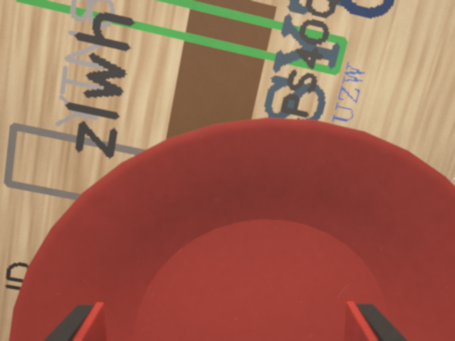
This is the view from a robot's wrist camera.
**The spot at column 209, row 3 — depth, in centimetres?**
Roughly 13.7 centimetres.

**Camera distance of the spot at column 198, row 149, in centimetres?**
12.5 centimetres or so.

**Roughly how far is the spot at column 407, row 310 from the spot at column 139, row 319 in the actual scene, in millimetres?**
~119 millimetres

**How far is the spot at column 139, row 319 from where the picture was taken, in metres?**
0.156 metres, roughly.

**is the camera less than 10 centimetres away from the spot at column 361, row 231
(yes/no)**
no

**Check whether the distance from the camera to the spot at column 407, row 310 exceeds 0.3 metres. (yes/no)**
no

